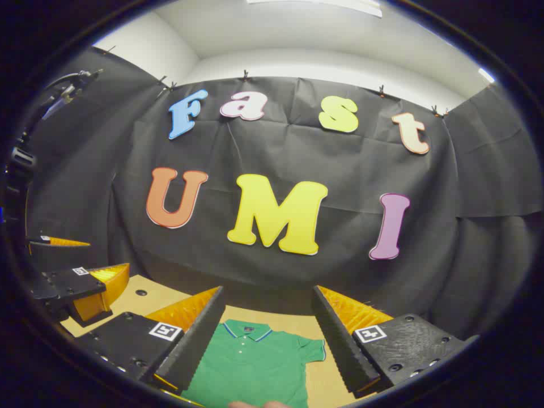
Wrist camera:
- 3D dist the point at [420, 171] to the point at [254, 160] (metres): 0.80
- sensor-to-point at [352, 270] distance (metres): 0.63
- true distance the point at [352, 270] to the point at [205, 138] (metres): 0.91
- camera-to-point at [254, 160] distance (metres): 0.73
